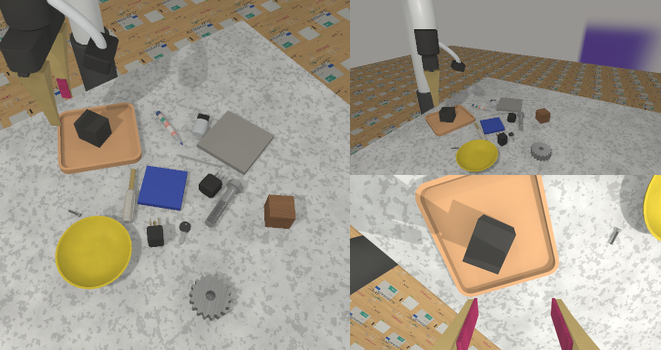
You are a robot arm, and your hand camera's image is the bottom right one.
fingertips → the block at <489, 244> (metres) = 0.066
